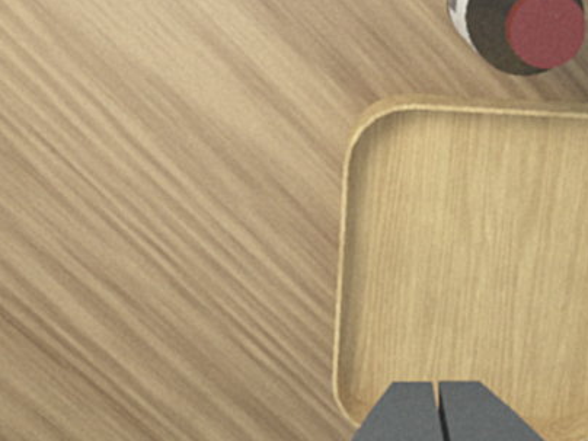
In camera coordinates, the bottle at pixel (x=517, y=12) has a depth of 0.34 m.
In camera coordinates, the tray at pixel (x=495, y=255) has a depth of 0.54 m.
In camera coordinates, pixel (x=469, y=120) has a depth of 0.51 m.
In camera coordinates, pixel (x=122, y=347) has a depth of 0.58 m.
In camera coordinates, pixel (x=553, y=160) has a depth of 0.52 m.
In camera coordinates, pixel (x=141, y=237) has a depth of 0.55 m.
